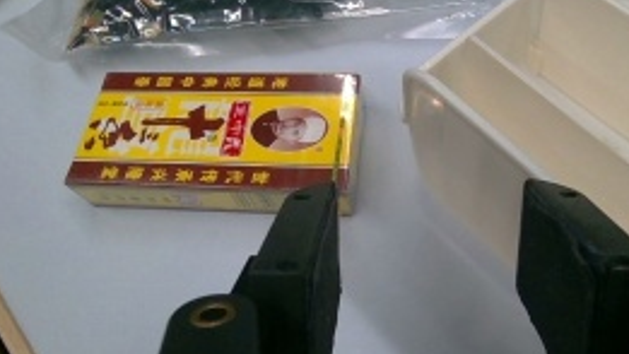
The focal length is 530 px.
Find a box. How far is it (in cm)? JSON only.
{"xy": [198, 140], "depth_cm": 22.1}
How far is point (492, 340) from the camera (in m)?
0.197
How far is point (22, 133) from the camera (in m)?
0.259
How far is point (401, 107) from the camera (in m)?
0.249
